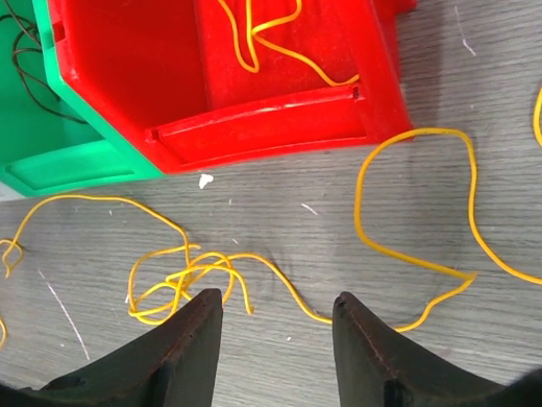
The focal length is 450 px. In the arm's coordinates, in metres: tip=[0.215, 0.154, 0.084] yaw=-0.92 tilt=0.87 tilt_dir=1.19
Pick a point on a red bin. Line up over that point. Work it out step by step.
Red bin: pixel (206, 115)
Where the gripper would land: (357, 263)
Gap right in the image ≈ -0.047 m
Gap up in the image ≈ 0.065 m
Image right, in the arm's axes = (cos(yaw), sin(yaw)) = (cos(-0.92), sin(-0.92)) = (0.606, -0.796)
Image up, in the arm's axes = (-sin(yaw), cos(yaw)) = (0.796, 0.606)
Move = gap right × image right + gap up × image up = -0.047 × (0.606, -0.796) + 0.065 × (0.796, 0.606) = (0.023, 0.077) m
New position = tip + move = (0.215, 0.154) + (0.023, 0.077) = (0.238, 0.231) m
Length of the move = √(0.023² + 0.077²) = 0.080 m
Lined up before the move (within 0.02 m)? 0.080 ≥ 0.02, so no
